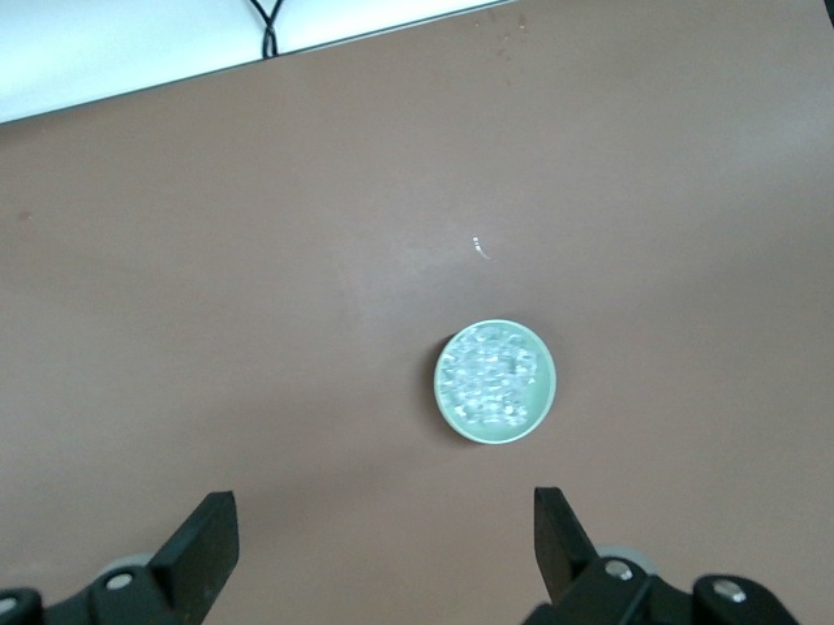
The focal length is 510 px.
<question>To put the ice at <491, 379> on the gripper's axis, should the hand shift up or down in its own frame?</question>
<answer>down</answer>
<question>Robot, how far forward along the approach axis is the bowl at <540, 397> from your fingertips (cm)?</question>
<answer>39.3cm</answer>
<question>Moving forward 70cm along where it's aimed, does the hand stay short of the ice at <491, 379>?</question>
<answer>no</answer>
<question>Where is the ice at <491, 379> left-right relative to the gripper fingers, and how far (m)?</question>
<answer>right: 0.095m</answer>
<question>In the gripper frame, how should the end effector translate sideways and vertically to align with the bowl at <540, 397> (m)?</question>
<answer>right: 0.149m and down: 0.080m</answer>
